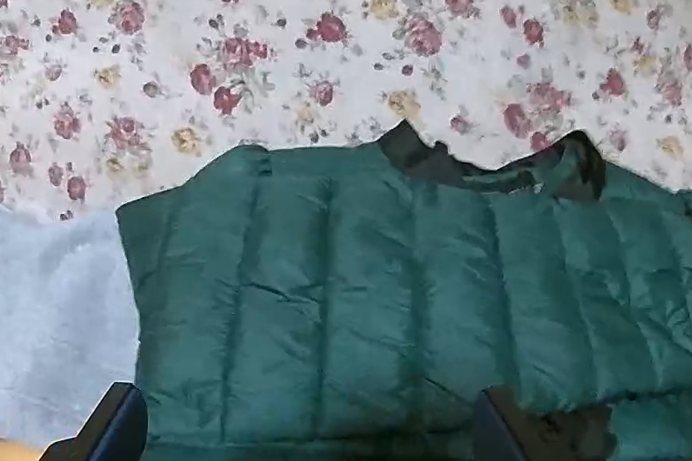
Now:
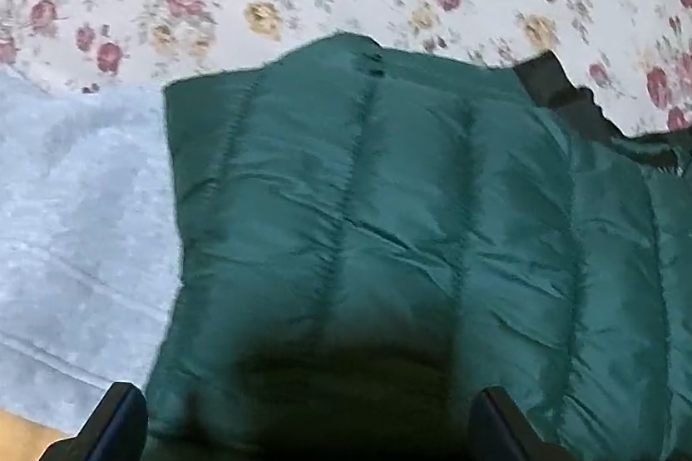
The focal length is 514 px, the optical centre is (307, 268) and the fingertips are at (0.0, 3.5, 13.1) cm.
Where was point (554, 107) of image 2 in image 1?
[408, 166]
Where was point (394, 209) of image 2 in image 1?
[274, 270]
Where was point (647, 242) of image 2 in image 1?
[483, 252]
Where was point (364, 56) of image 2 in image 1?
[254, 162]
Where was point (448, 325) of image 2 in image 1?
[320, 342]
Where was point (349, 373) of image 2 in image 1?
[255, 384]
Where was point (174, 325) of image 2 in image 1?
[138, 370]
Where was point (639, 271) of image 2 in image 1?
[474, 276]
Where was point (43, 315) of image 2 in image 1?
[54, 380]
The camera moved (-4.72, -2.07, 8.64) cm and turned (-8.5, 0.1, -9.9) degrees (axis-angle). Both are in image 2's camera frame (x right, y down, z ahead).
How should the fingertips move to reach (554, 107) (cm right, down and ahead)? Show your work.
Same point in image 1: (408, 166)
Lens distortion: too large to triangulate
Depth ≈ 24.4 cm
Right of the camera ≈ 13.3 cm
Down from the camera ≈ -8.6 cm
Offset = (right, down, depth) − fingertips = (13.3, -8.6, 24.4) − (0.0, 3.5, 13.1) = (13.3, -12.1, 11.3) cm
Between the fingers? no
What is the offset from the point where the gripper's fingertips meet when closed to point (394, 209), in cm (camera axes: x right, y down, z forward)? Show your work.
Same point in image 1: (274, 270)
Lens distortion: small
Corrected for the turn = (274, 270) rotated by (8.5, -0.1, 9.9) degrees = (280, 188)
Parallax in x = 280 − 394 = -114 px
Pixels from centre = 280 − 307 = -27 px
Depth = (focal length × move right − pixels from centre × move ahead) ÷ parallax = (514 × (-4.72) − (-27) × 8.64) ÷ (-114) = (-2426.08 − (-233.28)) ÷ (-114) = -2192.8 ÷ (-114) = 19.2 cm
Right of the camera = (x − centre x) × depth ÷ focal length = (394 − 307) × 19.2 ÷ 514 = 3.2 cm
Down from the camera = (y − centre y) × depth ÷ focal length = (209 − 268) × 19.2 ÷ 514 = -2.2 cm
Offset = (right, down, depth) − fingertips = (3.2, -2.2, 19.2) − (0.0, 3.5, 13.1) = (3.2, -5.7, 6.1) cm
Between the fingers? no
